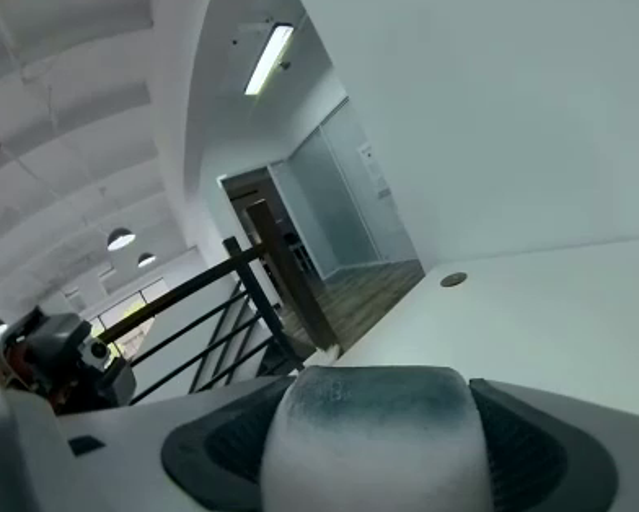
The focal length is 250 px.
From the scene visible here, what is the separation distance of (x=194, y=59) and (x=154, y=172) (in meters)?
4.667

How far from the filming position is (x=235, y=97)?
366.9cm

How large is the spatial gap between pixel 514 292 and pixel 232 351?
292.7 centimetres

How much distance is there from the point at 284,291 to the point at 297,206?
313.3 centimetres

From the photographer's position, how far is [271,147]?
443.3 cm

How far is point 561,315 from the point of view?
0.695 feet

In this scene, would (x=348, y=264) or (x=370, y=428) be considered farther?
(x=348, y=264)

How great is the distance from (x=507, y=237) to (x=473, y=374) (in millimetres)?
346

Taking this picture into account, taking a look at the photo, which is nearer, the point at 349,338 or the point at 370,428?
the point at 370,428

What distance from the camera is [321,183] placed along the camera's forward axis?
4208 millimetres

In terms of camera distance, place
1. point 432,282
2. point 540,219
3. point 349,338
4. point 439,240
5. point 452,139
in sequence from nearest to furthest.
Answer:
point 540,219 < point 452,139 < point 432,282 < point 439,240 < point 349,338

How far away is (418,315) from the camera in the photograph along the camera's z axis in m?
0.422

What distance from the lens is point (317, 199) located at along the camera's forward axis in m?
4.519

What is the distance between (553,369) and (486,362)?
0.078m

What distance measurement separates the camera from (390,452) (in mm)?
58

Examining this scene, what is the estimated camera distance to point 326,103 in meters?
3.246

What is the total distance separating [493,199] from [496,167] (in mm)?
69

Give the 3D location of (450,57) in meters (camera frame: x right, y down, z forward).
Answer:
(0.230, -0.389, 0.357)

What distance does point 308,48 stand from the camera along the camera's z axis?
2.649 meters

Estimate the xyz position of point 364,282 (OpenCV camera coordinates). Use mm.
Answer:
(633, 389, 3504)

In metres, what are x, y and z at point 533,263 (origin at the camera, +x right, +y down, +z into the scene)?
(0.390, 0.012, 0.347)

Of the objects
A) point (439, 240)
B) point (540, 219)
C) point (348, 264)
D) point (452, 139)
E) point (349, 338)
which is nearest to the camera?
point (540, 219)

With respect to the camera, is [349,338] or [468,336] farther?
[349,338]
